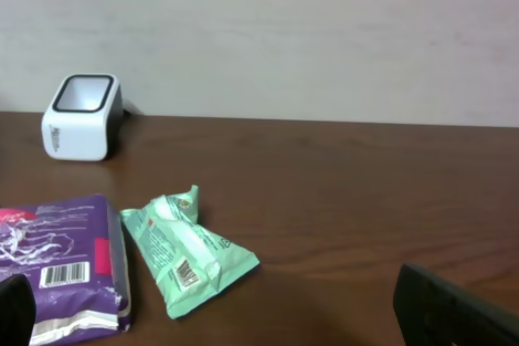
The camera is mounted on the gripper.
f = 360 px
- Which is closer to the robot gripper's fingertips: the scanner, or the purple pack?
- the purple pack
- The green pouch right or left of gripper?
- left
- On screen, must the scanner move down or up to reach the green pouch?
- down
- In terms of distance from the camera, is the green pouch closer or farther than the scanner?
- closer
